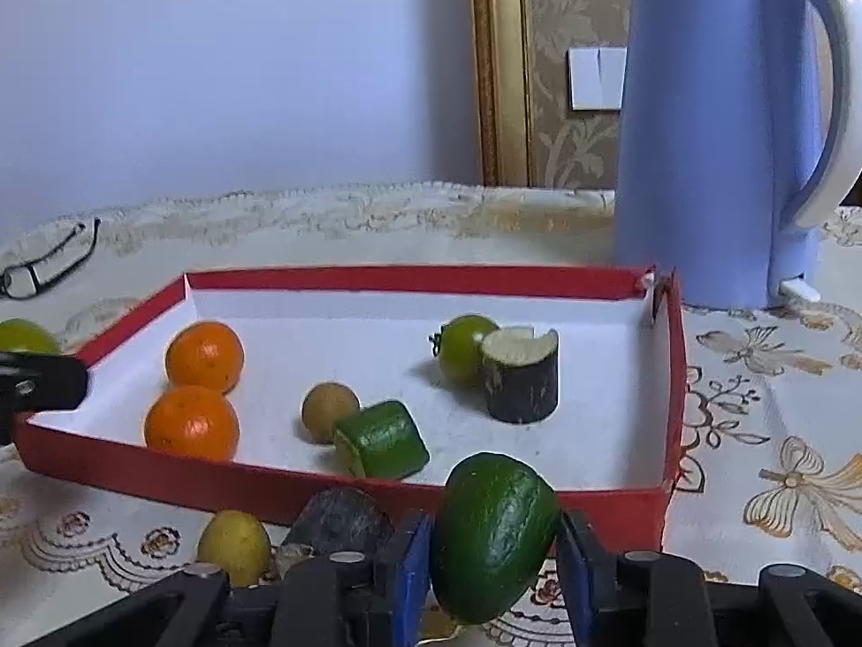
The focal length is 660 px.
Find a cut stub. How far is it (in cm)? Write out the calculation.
Position in the image: (517, 363)
Edges: (519, 327), (519, 423)
Size in pixels = 423 - 327 = 96 px
Actual size ≈ 4.4 cm
Depth = focal length * actual size / size in pixels = 660 * 4.4 / 96 = 30.3 cm
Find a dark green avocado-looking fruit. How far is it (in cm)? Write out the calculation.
Position in the image: (492, 530)
Edges: (464, 623), (515, 460)
Size in pixels = sqrt((515 - 464)^2 + (623 - 460)^2) = 171 px
Actual size ≈ 3.7 cm
Depth = focal length * actual size / size in pixels = 660 * 3.7 / 171 = 14.3 cm
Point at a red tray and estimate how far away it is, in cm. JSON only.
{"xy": [360, 327], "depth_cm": 39.4}
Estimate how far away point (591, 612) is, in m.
0.095
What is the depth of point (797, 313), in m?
0.394
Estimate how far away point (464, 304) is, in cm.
38.8
